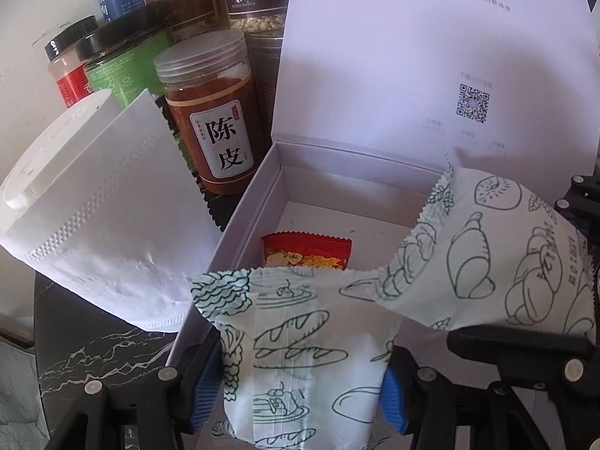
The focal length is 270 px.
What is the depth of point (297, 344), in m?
0.081
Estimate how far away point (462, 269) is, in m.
0.063
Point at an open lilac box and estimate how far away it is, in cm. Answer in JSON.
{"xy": [262, 180], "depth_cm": 14.2}
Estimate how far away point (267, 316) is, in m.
0.085
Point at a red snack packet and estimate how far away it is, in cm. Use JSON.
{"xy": [306, 254], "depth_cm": 15.0}
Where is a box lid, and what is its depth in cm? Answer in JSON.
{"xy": [437, 58], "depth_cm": 10.2}
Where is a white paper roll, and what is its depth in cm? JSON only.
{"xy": [88, 215], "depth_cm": 6.5}
